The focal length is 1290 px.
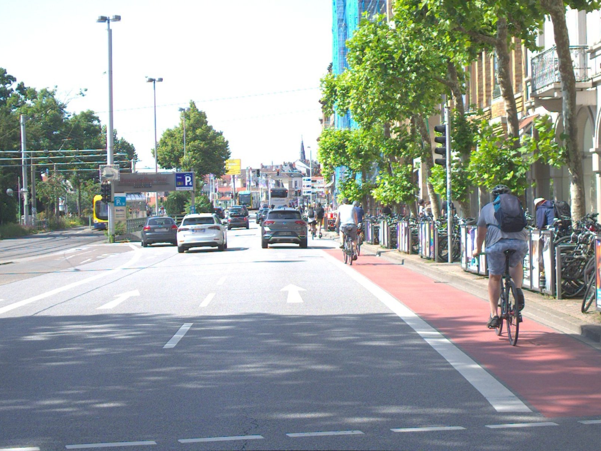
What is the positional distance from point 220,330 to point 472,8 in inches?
395

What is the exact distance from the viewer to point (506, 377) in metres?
11.3

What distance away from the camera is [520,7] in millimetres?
28506

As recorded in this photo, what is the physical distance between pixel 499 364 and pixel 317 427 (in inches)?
150

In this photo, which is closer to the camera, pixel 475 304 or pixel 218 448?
pixel 218 448

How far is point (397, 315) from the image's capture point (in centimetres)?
1770

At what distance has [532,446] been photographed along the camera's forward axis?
317 inches

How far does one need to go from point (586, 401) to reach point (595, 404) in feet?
0.55

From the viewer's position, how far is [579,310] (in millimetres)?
16739

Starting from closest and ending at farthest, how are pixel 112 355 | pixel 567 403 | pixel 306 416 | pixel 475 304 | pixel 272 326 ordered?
1. pixel 306 416
2. pixel 567 403
3. pixel 112 355
4. pixel 272 326
5. pixel 475 304

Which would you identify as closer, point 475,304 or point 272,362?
point 272,362

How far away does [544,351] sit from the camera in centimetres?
1316

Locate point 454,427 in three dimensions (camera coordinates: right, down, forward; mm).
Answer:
(1055, 1372, 8811)

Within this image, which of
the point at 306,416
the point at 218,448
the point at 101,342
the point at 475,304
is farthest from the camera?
the point at 475,304

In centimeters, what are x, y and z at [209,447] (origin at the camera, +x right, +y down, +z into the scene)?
(-57, 137, 800)

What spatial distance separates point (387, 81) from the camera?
3507 centimetres

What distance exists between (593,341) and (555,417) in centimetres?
499

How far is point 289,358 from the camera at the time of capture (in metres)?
12.6

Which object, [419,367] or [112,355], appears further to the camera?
[112,355]

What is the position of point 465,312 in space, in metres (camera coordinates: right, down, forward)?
(2.30, 1.20, 17.88)

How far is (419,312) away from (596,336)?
3.92 metres

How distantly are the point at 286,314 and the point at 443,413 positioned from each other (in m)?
8.53

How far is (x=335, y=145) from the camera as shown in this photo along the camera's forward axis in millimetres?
73840
